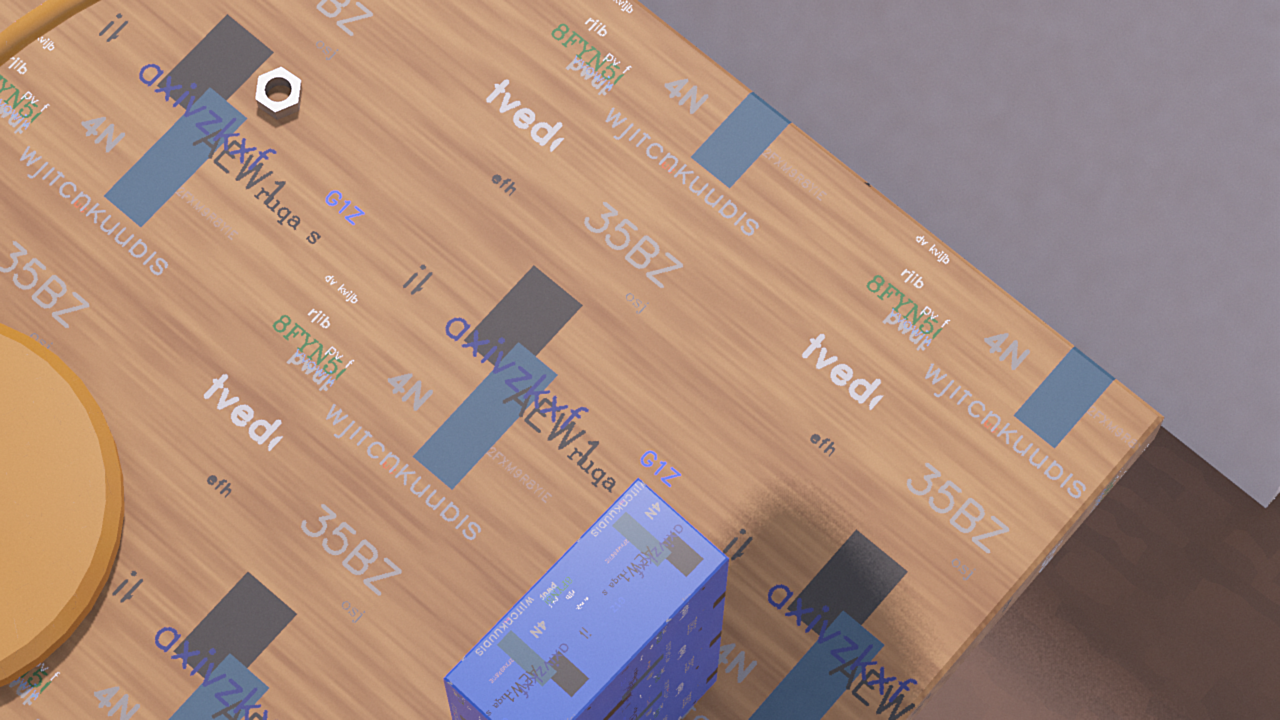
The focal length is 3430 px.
<question>What's the z-distance of the point at column 398, row 542 from the camera?</question>
<answer>around 1.26m</answer>
<question>Identify the one closer to the camera: the point at column 986, row 125 or the point at column 482, row 680.</question>
<answer>the point at column 482, row 680</answer>
<question>What's the range from the camera to the nut at column 274, row 81?</question>
<answer>around 1.32m</answer>
<question>Next: the point at column 1115, row 562 or the point at column 66, row 422, which is closer to the camera?</question>
<answer>the point at column 66, row 422</answer>
<question>What is the depth value of the point at column 705, row 652?</question>
<answer>around 1.18m</answer>
